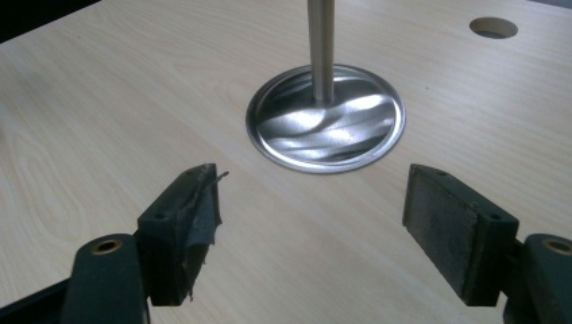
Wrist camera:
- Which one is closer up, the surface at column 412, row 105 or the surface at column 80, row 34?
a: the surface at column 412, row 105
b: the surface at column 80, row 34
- a
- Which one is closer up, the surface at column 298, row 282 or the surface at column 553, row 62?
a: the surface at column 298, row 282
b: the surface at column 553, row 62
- a
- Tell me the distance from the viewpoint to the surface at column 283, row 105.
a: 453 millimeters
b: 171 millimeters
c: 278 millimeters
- c
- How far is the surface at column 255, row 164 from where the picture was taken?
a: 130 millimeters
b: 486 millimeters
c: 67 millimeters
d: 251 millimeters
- d
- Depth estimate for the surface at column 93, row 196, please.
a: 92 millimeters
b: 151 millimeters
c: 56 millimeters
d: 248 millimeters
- d
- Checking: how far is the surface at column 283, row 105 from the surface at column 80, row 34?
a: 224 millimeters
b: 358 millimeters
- b
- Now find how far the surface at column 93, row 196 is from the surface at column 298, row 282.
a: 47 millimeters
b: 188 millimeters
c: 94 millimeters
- b
